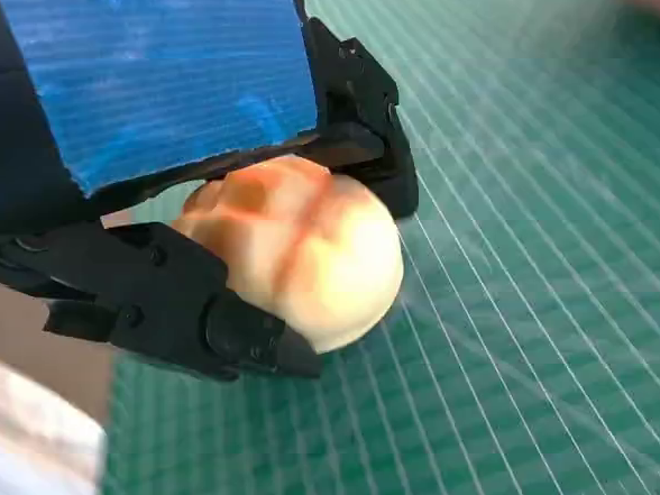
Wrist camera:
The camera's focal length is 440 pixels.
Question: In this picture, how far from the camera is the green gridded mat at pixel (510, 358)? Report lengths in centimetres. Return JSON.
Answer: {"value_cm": 14.0}

